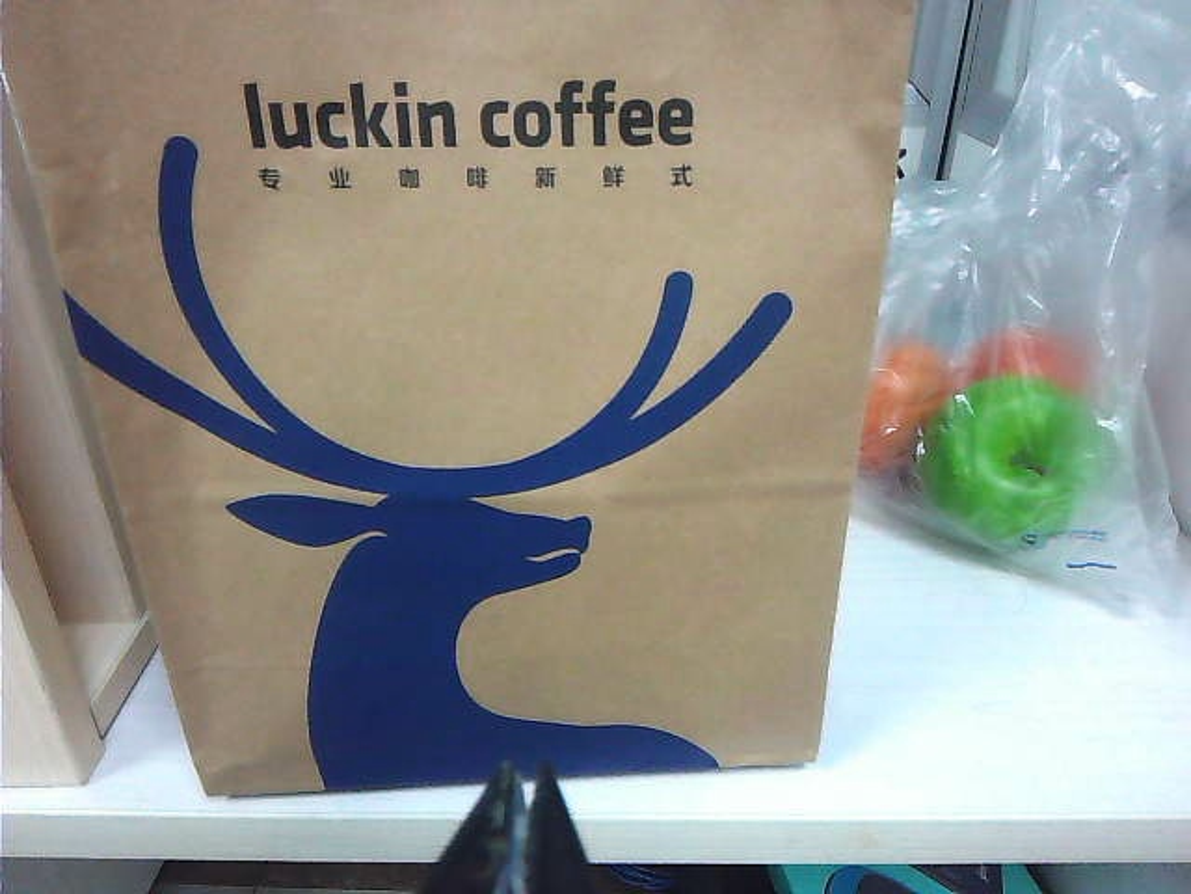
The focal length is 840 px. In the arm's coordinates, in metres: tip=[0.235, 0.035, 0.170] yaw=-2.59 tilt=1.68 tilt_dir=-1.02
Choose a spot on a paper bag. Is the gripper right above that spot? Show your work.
Paper bag: at (466, 375)
Where the gripper would land: below the image
Offset right in the image ≈ -0.031 m
Offset up in the image ≈ 0.140 m
Image right, in the arm's axes = (cos(yaw), sin(yaw)) = (cos(-2.59), sin(-2.59)) = (-0.852, -0.524)
Image up, in the arm's axes = (-sin(yaw), cos(yaw)) = (0.524, -0.852)
Move = offset right × image right + offset up × image up = -0.031 × (-0.852, -0.524) + 0.140 × (0.524, -0.852) = (0.100, -0.103) m
Target = tip + move = (0.235, 0.035) + (0.100, -0.103) = (0.335, -0.068) m
Length of the move = √(0.100² + (-0.103)²) = 0.144 m
Lined up (within 0.02 m)? 0.144 ≥ 0.02, so no
